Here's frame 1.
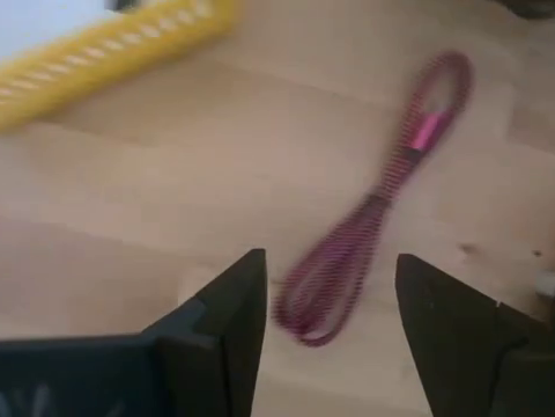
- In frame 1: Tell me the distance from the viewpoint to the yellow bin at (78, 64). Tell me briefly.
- About 15.2 centimetres.
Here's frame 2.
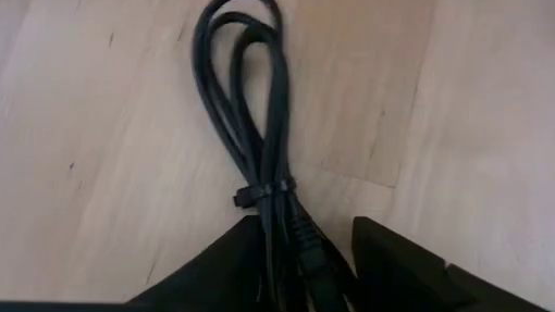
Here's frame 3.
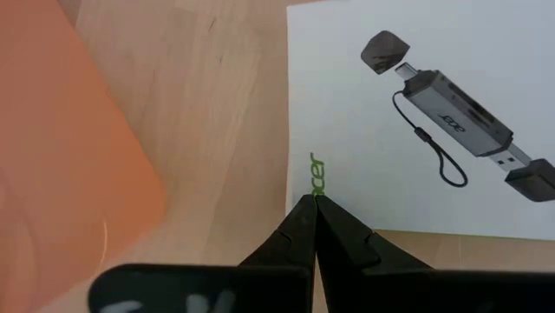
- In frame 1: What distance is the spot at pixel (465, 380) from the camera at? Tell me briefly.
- It's roughly 6.8 centimetres from the lens.
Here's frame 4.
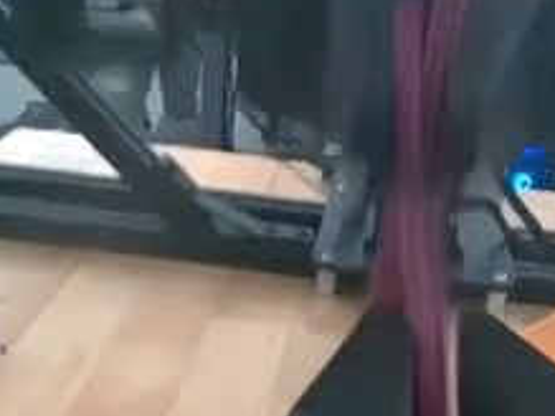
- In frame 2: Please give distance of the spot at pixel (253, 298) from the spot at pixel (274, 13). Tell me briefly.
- Estimated: 8.0 centimetres.
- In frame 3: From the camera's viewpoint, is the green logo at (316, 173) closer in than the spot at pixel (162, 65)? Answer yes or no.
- yes
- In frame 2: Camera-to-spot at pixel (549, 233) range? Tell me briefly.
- It's about 9.6 centimetres away.
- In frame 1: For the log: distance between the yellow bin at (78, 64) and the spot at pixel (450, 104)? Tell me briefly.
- Around 16.4 centimetres.
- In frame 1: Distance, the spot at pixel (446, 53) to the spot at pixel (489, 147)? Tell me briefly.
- Roughly 5.1 centimetres.
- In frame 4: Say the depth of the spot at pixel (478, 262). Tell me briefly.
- Depth: 51.4 centimetres.
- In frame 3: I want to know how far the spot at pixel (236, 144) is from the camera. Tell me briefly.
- Maybe 11.8 centimetres.
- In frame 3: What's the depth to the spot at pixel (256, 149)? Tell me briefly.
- 11.7 centimetres.
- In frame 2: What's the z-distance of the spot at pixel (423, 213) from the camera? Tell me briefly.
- I'd say 9.7 centimetres.
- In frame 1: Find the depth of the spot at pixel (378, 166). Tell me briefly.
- 18.0 centimetres.
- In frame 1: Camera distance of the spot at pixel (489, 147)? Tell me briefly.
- Somewhere near 17.8 centimetres.
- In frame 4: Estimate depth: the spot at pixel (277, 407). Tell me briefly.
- 41.6 centimetres.
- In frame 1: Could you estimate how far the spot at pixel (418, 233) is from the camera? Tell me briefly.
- Estimated at 17.8 centimetres.
